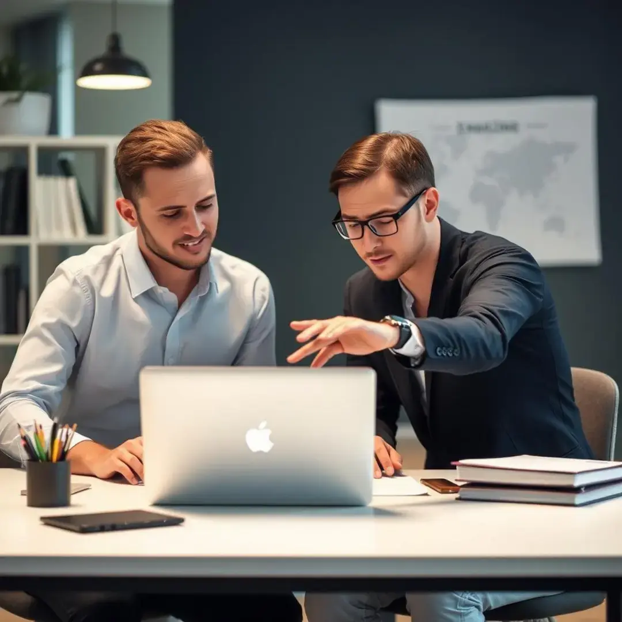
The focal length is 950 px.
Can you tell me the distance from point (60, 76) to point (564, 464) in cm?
505

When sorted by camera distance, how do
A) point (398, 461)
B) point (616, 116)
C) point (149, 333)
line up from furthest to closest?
point (616, 116) → point (149, 333) → point (398, 461)

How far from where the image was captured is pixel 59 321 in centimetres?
229

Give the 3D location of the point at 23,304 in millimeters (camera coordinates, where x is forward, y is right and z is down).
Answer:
(4156, -1257, -29)

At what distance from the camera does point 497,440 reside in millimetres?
2164

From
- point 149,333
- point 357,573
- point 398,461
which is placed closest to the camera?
point 357,573

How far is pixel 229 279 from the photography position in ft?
8.20

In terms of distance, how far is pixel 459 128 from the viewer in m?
3.99

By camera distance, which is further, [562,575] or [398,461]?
[398,461]

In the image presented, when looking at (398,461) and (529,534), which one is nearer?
(529,534)

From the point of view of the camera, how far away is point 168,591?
1.26 meters

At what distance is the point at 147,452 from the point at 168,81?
499 centimetres

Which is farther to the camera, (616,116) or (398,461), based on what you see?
(616,116)

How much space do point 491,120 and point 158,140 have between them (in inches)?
81.5

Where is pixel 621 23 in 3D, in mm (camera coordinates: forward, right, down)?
(4055, 1327, -1226)

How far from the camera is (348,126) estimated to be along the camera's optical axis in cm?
403

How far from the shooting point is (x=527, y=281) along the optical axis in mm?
2094

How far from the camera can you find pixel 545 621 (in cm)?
229

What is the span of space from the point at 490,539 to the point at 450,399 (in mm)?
839

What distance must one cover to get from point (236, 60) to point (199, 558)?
311cm

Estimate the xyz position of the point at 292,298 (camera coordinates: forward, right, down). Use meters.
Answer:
(4.04, -0.08, -0.05)

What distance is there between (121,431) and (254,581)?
1201 mm

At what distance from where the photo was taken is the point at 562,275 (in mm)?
4035
